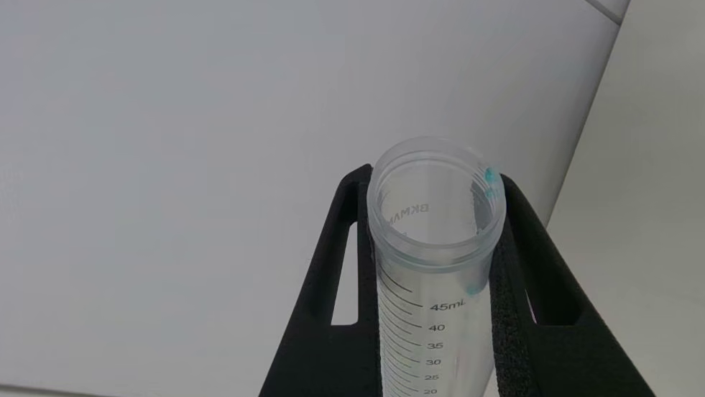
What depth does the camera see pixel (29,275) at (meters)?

Estimated at 0.288 m.

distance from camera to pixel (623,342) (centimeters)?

Close to 31.1 cm.

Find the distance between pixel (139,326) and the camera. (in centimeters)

I'd say 30.8 cm.

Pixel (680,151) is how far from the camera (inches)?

It's roughly 12.5 in from the lens.

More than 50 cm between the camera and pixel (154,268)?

No

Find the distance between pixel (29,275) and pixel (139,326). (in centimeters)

Just about 6.9 cm.

